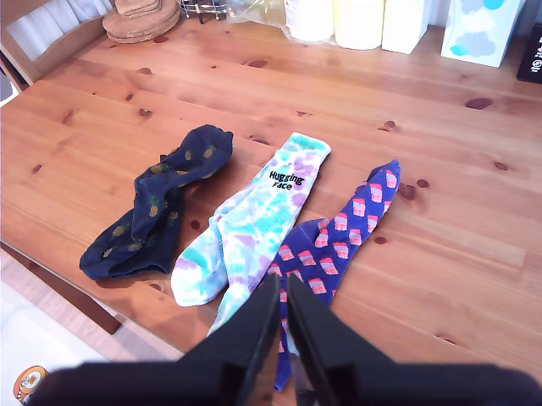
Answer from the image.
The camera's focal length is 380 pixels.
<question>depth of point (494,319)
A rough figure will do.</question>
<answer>0.39 m</answer>
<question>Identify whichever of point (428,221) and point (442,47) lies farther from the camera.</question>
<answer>point (442,47)</answer>
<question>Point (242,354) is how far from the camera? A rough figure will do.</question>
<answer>0.08 m</answer>
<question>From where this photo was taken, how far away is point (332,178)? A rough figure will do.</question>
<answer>0.54 m</answer>
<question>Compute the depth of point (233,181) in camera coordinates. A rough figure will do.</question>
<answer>0.57 m</answer>
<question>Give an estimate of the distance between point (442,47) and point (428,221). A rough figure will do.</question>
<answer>0.37 m</answer>
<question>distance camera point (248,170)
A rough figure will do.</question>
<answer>0.58 m</answer>
